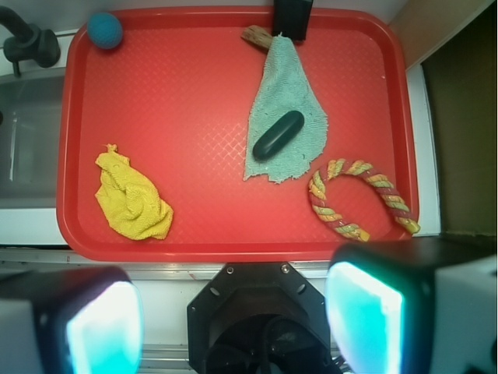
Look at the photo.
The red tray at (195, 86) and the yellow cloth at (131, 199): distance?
15.2 cm.
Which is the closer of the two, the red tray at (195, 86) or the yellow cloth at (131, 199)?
The yellow cloth.
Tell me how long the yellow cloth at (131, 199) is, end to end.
10.2 cm.
